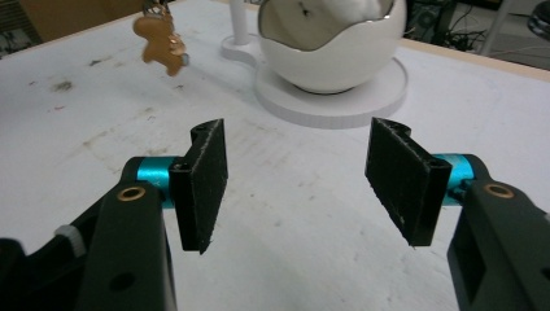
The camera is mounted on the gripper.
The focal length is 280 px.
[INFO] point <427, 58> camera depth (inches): 13.6
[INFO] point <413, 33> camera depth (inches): 57.9
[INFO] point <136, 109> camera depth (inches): 12.1
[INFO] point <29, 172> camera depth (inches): 9.7
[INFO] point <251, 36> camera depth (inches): 15.8
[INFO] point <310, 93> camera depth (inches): 11.2
